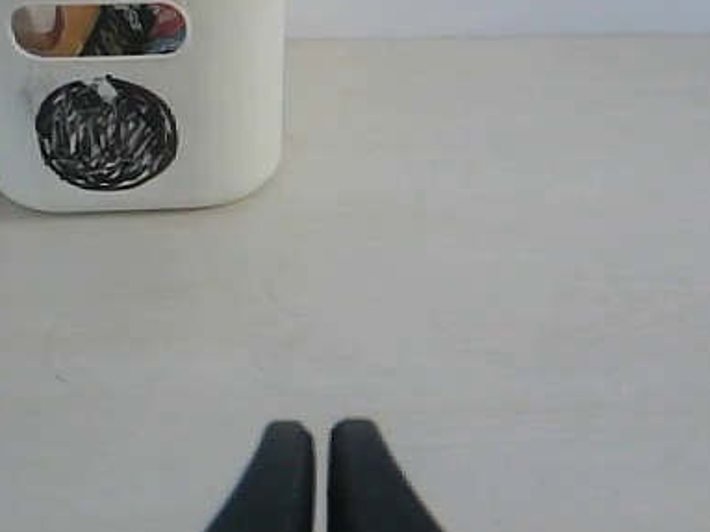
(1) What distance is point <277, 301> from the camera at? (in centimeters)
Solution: Around 42.5 cm.
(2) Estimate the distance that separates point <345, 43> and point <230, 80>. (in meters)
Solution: Around 0.245 m.
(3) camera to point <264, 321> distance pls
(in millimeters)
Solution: Estimated at 413 mm.
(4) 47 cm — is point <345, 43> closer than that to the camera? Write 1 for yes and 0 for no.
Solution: 0
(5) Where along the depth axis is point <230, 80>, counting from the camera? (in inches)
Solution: Around 17.2 in.
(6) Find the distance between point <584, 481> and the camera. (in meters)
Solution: Depth: 0.343 m.
